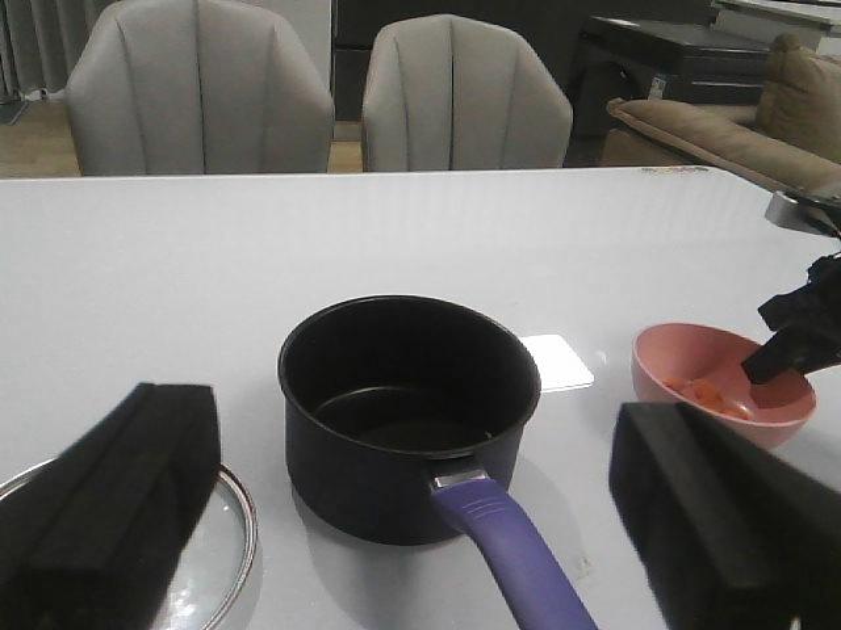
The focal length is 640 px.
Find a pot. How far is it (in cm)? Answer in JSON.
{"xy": [413, 393], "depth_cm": 52.2}
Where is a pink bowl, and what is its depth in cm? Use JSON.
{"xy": [678, 355], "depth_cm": 54.3}
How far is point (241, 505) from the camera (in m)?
0.413
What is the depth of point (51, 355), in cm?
52.9
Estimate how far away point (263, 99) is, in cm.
129.1
